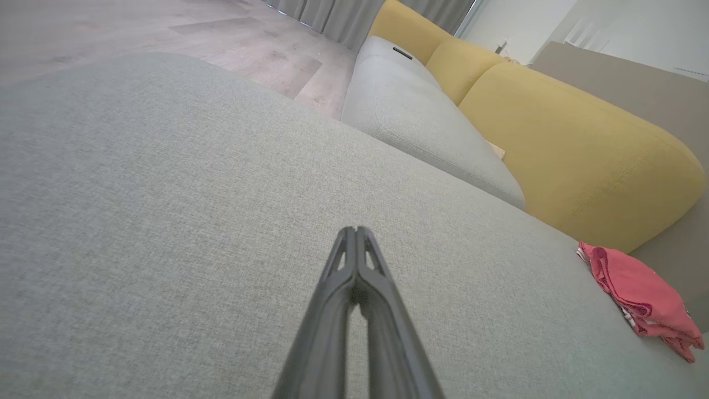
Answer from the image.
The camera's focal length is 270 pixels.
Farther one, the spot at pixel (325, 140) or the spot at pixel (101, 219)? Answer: That would be the spot at pixel (325, 140).
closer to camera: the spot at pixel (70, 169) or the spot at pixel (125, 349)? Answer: The spot at pixel (125, 349), by the look of it.
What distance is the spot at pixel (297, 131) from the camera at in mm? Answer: Looks like 341 mm.
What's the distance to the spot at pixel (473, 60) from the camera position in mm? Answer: Somewhere near 1683 mm.
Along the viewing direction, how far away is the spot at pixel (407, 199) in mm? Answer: Estimated at 330 mm.
